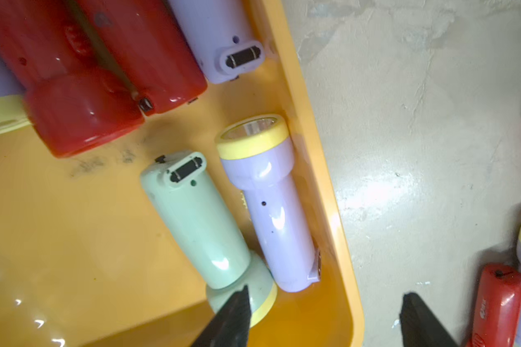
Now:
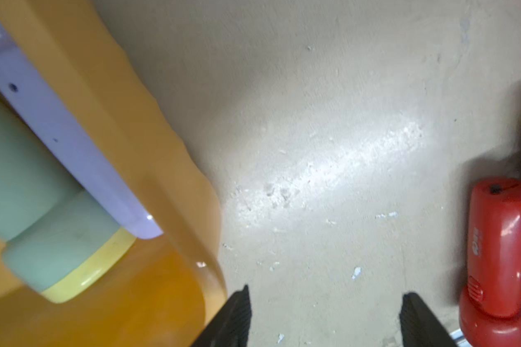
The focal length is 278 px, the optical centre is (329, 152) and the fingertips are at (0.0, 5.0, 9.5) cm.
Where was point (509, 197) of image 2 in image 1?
[508, 281]
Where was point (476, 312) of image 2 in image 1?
out of view
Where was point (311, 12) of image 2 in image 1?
[403, 156]
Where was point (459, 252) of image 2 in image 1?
[467, 313]
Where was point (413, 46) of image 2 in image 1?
[458, 179]
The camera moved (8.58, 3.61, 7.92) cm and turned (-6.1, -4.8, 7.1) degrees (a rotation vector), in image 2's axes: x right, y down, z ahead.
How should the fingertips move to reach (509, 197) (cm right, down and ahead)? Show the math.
Match in image 1: (508, 281)
Lens distortion: small
Corrected for the turn = (508, 281) rotated by (6.1, 4.8, -7.1) degrees = (548, 229)
Parallax in x = 548 - 509 = 39 px
Pixels from centre = 548 - 329 = 219 px
Depth = (focal length * move right - pixels from centre * move ahead) / parallax = (278 * 8.58 - 219 * 7.92) / 39 = (2385.24 - 1734.48) / 39 = 650.76 / 39 = 16.7 cm
Right of the camera ~ 10.9 cm
Down from the camera ~ 2.5 cm
Offset = (right, down, depth) - fingertips = (10.9, 2.5, 16.7) - (0.0, 5.0, 9.5) = (10.9, -2.5, 7.2) cm
Between the fingers? no
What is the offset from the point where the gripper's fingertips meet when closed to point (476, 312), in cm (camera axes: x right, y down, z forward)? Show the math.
Match in image 1: out of view, so can't triangulate
Depth ~ 20.8 cm
Right of the camera ~ 11.1 cm
Down from the camera ~ 11.3 cm
Offset = (right, down, depth) - fingertips = (11.1, 11.3, 20.8) - (0.0, 5.0, 9.5) = (11.1, 6.3, 11.3) cm
Between the fingers? no
